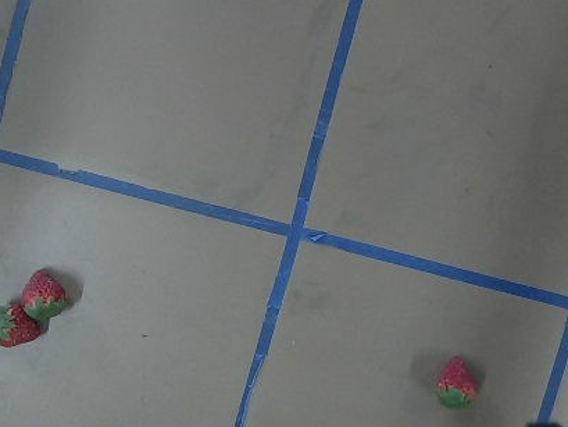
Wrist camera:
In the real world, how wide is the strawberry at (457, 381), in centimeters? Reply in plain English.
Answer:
A gripper closing on the strawberry at (457, 381) needs an opening of about 3.3 cm.
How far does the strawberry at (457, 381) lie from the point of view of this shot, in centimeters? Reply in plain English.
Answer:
The strawberry at (457, 381) has a depth from the camera of 49.6 cm.
